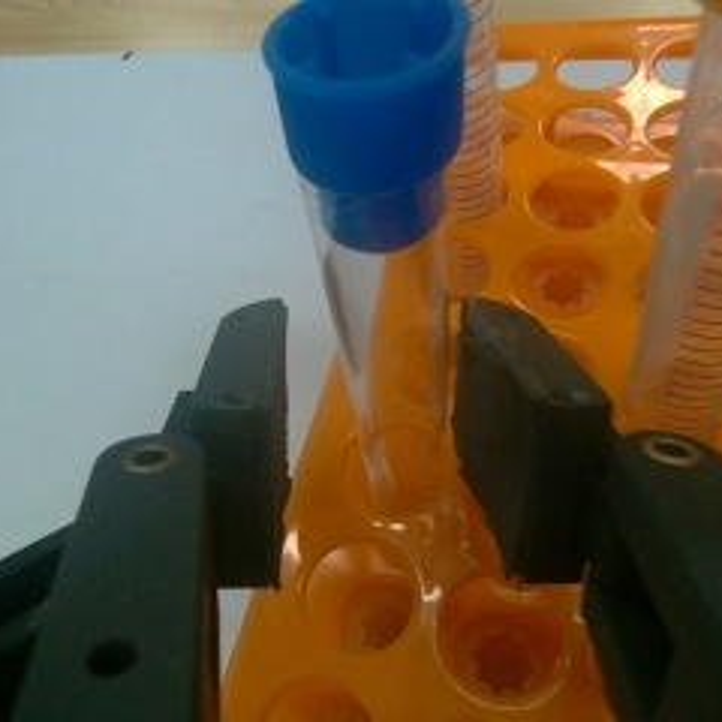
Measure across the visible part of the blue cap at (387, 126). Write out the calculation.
Physical span ≈ 1.3 cm
Endpoints: (284, 126), (458, 126)
Apparent span = 458 - 284 = 174 px
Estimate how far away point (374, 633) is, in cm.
10.3
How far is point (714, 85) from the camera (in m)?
0.062
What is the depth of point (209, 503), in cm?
6.8
